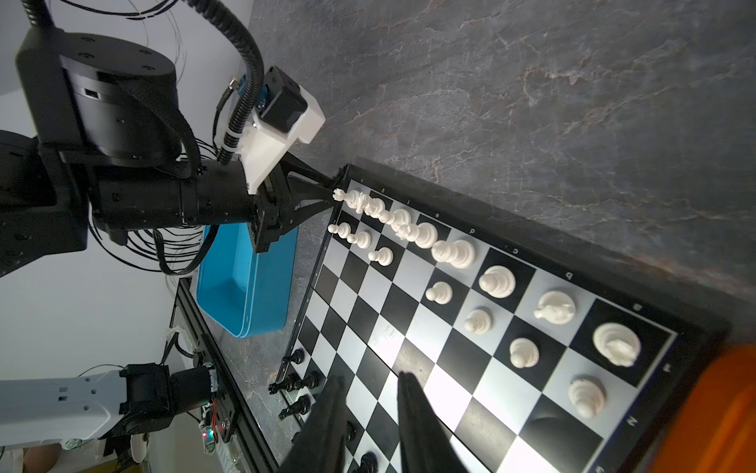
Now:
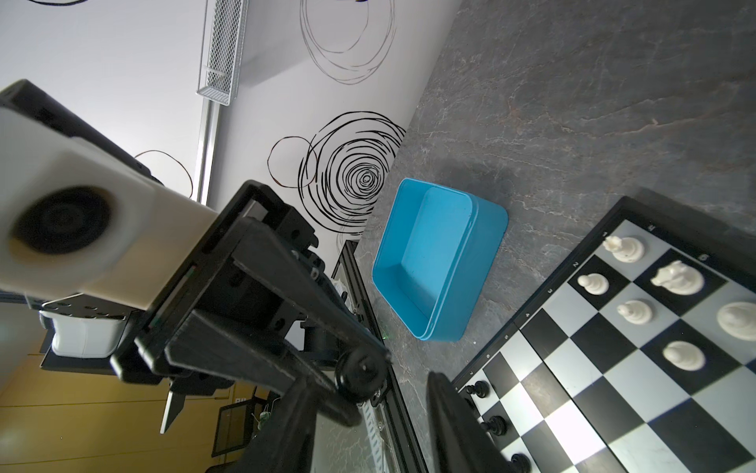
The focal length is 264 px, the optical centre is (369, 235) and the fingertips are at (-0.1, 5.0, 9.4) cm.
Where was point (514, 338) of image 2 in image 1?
[313, 299]
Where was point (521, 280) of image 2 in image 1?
[314, 251]
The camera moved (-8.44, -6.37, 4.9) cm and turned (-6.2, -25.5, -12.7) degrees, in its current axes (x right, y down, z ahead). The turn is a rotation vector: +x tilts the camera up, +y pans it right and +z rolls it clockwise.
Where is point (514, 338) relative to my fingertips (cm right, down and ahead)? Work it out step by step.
Match in image 1: (313, 299)
Lens distortion: small
With the camera's turn undone = (313, 299) rotated by (6.2, 25.5, 12.7) degrees = (422, 269)
Parallax in x = 422 - 514 = -92 px
Pixels from centre = 422 - 369 = 53 px
Depth = (focal length * move right - pixels from centre * move ahead) / parallax = (264 * (-8.44) - 53 * 4.9) / (-92) = (-2228.16 - 259.7) / (-92) = -2487.86 / (-92) = 27.0 cm
Right of the camera ~ 14.8 cm
Down from the camera ~ 9.9 cm
From the fingertips = (right, down, depth) - fingertips = (14.8, 9.9, 27.0) - (-0.1, 5.0, 9.4) = (14.9, 4.9, 17.6) cm
Between the fingers? no
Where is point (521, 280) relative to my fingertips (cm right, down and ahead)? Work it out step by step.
Match in image 1: (314, 251)
Lens distortion: small
With the camera's turn undone = (314, 251) rotated by (6.2, 25.5, 12.7) degrees = (434, 223)
Parallax in x = 434 - 521 = -87 px
Pixels from centre = 434 - 369 = 65 px
Depth = (focal length * move right - pixels from centre * move ahead) / parallax = (264 * (-8.44) - 65 * 4.9) / (-87) = (-2228.16 - 318.5) / (-87) = -2546.66 / (-87) = 29.3 cm
Right of the camera ~ 16.9 cm
Down from the camera ~ 4.7 cm
From the fingertips = (right, down, depth) - fingertips = (16.9, 4.7, 29.3) - (-0.1, 5.0, 9.4) = (17.0, -0.3, 19.9) cm
Between the fingers? no
